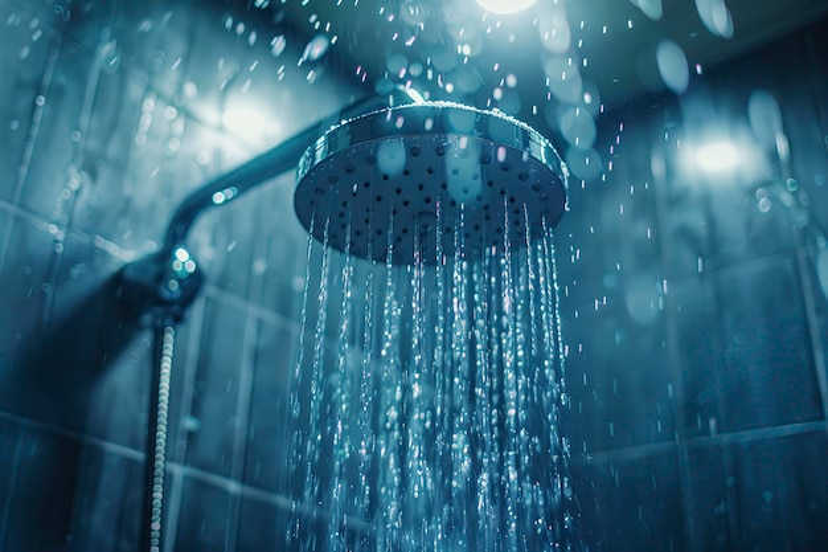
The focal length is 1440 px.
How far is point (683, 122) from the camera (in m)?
1.56
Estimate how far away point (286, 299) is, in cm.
143.9
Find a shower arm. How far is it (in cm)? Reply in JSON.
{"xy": [175, 265], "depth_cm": 124.7}
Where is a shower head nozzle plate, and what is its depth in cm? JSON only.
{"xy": [429, 184], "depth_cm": 102.0}
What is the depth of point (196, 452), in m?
1.30
